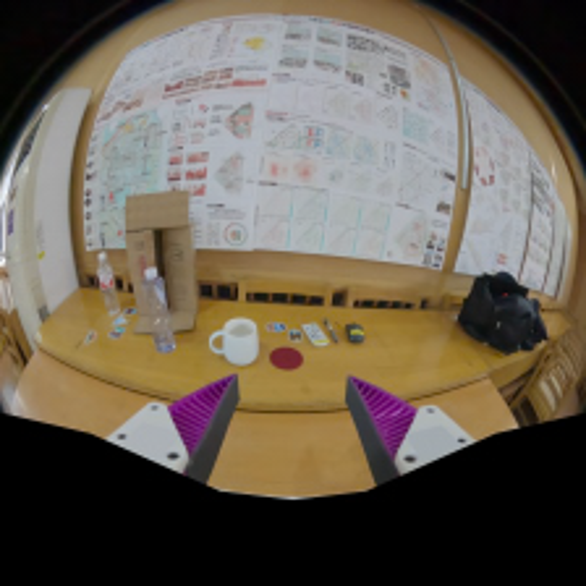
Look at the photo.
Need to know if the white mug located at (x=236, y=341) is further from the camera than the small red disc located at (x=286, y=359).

nope

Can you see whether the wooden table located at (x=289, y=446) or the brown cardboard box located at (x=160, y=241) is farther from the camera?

The more distant is the brown cardboard box.

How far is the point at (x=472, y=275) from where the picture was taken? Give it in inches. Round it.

37 inches from the camera.

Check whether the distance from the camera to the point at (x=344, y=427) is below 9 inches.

nope

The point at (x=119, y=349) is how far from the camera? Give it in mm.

Depth: 507 millimeters.

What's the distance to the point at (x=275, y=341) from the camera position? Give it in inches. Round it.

About 26 inches.

